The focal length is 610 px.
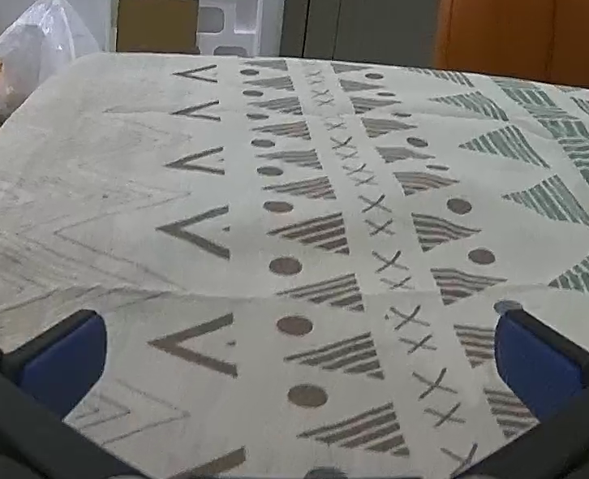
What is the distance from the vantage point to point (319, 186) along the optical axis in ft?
1.341

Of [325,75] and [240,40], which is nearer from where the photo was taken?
[325,75]

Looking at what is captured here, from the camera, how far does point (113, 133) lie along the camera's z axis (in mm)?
452

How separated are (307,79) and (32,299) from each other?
363 mm

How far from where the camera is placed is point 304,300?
1.081ft

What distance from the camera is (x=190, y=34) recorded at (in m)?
1.695

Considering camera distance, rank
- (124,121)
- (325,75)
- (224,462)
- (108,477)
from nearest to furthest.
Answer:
(108,477)
(224,462)
(124,121)
(325,75)

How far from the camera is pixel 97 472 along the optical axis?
6.6cm

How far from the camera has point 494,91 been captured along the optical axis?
1.948ft

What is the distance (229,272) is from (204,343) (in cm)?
5.5

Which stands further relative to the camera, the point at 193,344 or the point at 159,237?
the point at 159,237

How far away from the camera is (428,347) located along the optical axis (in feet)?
1.007

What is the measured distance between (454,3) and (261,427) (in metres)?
0.677

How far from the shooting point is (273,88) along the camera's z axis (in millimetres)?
544

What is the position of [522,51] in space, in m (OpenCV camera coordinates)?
(0.351, -0.282, 0.845)

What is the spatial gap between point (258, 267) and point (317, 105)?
0.734 feet

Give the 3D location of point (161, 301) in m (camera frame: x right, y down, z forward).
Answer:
(-0.070, 0.033, 0.312)

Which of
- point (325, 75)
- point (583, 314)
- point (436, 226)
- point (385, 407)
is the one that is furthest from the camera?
point (325, 75)

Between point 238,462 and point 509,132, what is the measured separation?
0.390 m

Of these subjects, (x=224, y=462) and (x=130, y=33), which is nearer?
(x=224, y=462)

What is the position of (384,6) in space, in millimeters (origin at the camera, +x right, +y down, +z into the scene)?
(274, -707, 1730)

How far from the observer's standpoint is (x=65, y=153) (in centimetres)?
42.0

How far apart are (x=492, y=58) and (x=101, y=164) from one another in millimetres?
611
